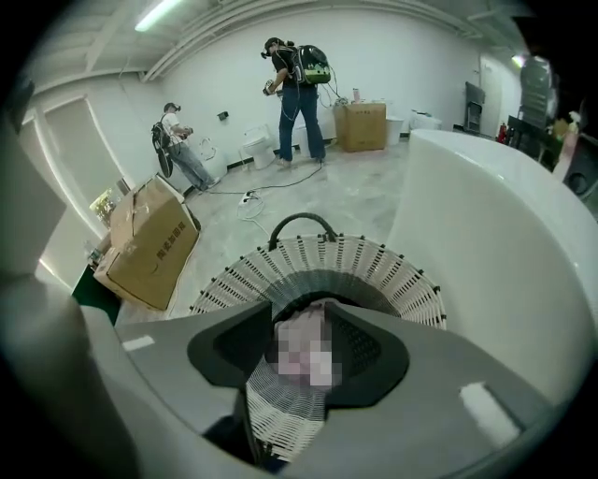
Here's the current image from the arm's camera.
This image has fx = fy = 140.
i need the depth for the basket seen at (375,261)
26.9 cm.
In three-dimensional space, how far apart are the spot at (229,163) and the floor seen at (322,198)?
256.5 cm.
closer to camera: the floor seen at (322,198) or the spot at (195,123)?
The floor seen at (322,198).
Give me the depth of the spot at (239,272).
30.3 cm.
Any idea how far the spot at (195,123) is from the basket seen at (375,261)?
353.5 cm.
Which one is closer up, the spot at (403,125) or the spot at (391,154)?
The spot at (391,154).
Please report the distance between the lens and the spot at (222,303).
28.3 cm.
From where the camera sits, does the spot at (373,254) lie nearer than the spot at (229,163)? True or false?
True.
